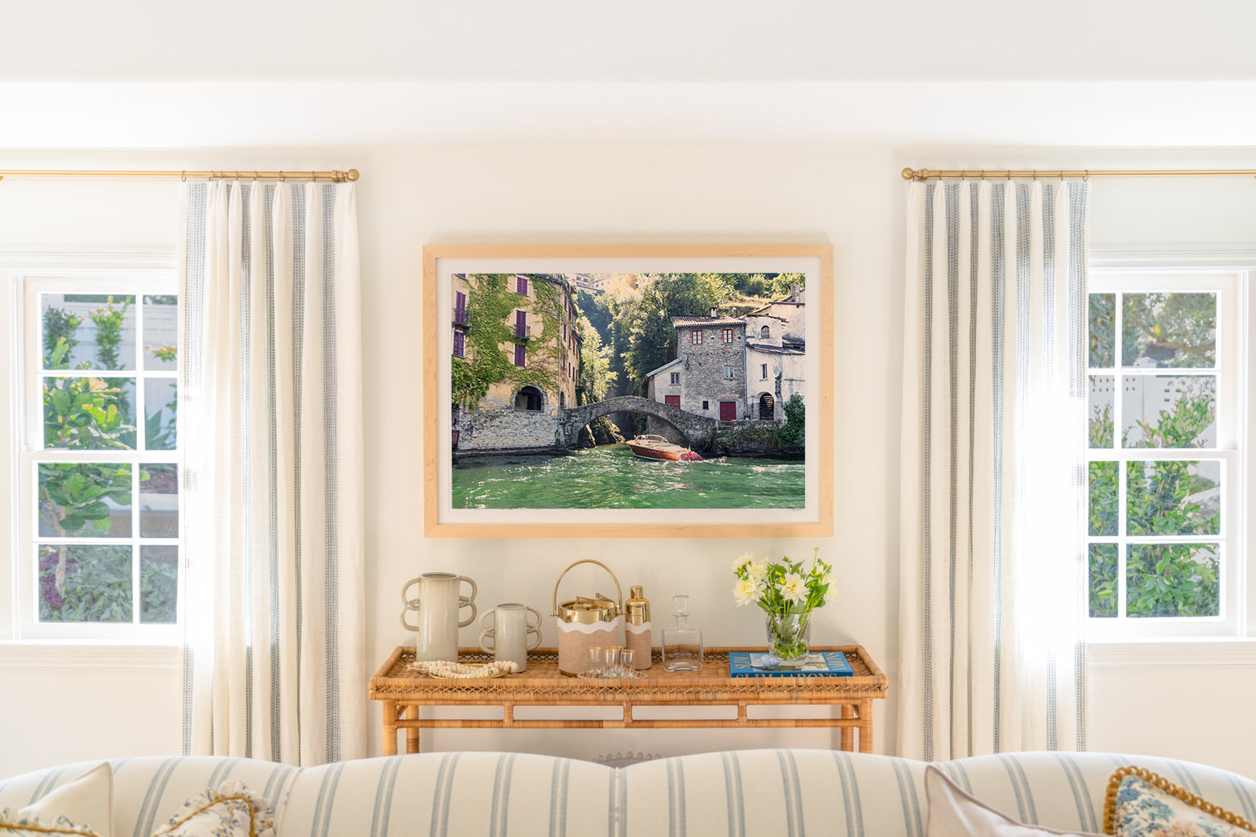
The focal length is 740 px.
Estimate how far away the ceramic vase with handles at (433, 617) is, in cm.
227.5
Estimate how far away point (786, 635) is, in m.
2.232
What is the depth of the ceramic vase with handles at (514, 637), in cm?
227.3
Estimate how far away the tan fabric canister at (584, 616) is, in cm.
222.9
